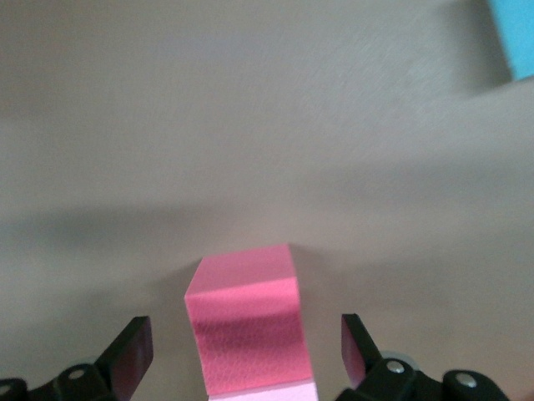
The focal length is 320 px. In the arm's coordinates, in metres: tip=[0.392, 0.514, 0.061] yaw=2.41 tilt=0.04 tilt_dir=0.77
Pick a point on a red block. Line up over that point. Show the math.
Red block: pixel (246, 329)
Where the gripper would land: (247, 319)
Error right in the picture ≈ 0.000 m
Error up in the picture ≈ -0.001 m
Picture right, in the arm's axes = (cos(yaw), sin(yaw)) = (cos(2.41), sin(2.41)) = (-0.744, 0.668)
Picture up, in the arm's axes = (-sin(yaw), cos(yaw)) = (-0.668, -0.744)
Move = error right × picture right + error up × picture up = 0.000 × (-0.744, 0.668) + (-0.001) × (-0.668, -0.744) = (0.001, 0.001) m
Goal = tip + move = (0.392, 0.514) + (0.001, 0.001) = (0.393, 0.515) m
Distance to move = √(0.001² + 0.001²) = 0.001 m
Lined up before the move (within 0.02 m)? 0.001 < 0.02, so yes
